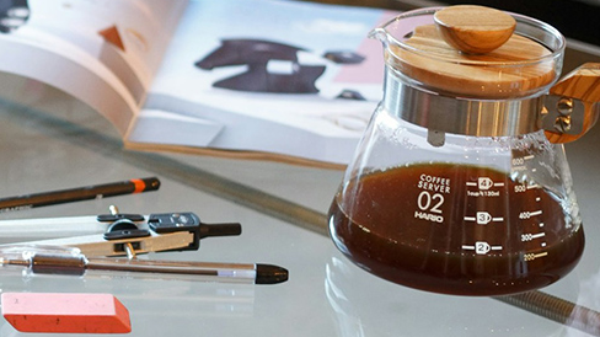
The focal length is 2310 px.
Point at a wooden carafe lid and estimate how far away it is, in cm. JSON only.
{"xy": [473, 54], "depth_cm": 100.3}
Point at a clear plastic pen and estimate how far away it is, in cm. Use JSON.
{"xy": [146, 267], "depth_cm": 105.4}
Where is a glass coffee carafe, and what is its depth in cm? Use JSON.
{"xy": [486, 156], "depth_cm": 100.9}
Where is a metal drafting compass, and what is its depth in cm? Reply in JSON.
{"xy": [78, 235], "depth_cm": 108.2}
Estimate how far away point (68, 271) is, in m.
1.052
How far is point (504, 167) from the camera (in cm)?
101.0
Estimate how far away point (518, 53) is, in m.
1.004
